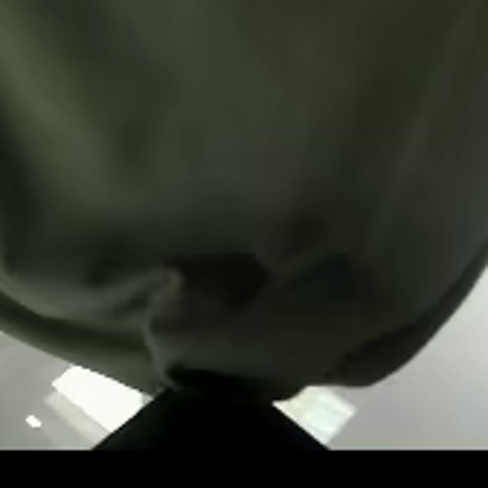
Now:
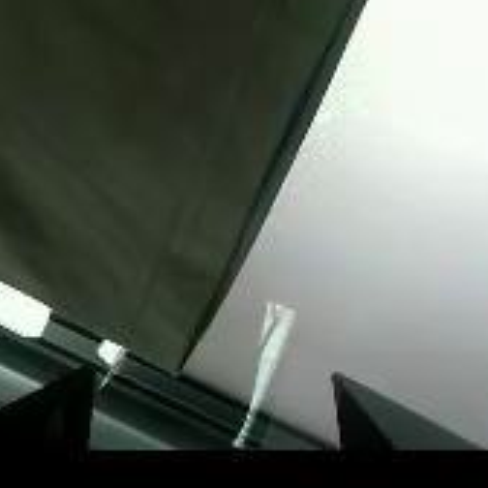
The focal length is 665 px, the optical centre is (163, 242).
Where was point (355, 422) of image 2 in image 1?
on the gripper
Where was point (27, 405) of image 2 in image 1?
on the gripper
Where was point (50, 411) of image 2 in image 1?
on the gripper
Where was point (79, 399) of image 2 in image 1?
on the gripper
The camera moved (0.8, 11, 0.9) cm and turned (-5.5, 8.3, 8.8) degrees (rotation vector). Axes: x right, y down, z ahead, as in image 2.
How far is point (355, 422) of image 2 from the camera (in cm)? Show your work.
Same point in image 1: it moves with the camera, so can't triangulate
Depth: about 14.3 cm
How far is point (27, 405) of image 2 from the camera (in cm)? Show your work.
Same point in image 1: it moves with the camera, so can't triangulate
Depth: about 13.7 cm
